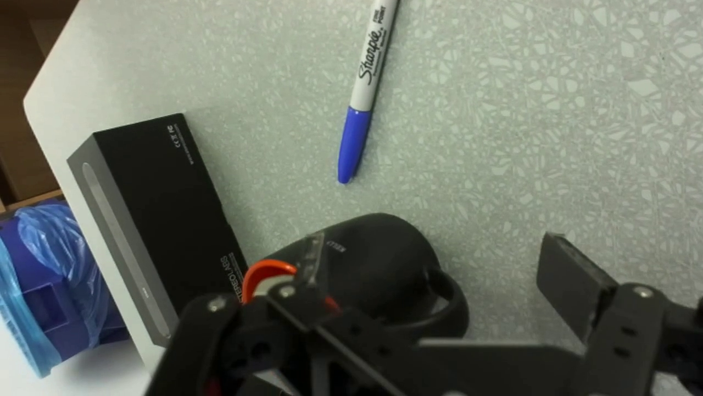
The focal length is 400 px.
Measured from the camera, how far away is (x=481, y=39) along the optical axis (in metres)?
0.179

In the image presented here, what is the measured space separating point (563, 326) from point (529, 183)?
3.04 inches

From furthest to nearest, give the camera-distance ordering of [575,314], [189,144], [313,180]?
1. [189,144]
2. [313,180]
3. [575,314]

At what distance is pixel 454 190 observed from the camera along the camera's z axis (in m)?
0.216

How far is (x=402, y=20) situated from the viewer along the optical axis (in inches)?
7.86

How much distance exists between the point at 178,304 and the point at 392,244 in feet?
0.714

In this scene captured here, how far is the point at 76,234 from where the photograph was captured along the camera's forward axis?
1406 mm

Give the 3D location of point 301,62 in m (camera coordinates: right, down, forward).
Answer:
(-0.033, -0.086, 0.252)

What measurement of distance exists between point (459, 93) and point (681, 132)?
8.7 centimetres

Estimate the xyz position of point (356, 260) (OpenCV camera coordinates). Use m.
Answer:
(0.002, 0.030, 0.197)

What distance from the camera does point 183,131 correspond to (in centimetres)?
36.2

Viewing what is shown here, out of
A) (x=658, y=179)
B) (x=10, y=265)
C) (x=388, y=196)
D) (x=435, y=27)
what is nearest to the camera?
(x=658, y=179)

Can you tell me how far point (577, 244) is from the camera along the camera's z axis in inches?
7.30

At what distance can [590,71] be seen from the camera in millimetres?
158

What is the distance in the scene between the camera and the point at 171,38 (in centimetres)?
33.3

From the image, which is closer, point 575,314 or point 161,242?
point 575,314

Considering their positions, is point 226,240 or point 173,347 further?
point 226,240

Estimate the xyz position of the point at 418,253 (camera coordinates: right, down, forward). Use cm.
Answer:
(3.6, 3.0, 22.4)

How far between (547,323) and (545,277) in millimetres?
69

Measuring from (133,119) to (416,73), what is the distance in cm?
35.4

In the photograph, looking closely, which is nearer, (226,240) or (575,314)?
(575,314)

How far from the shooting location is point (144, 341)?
752 mm
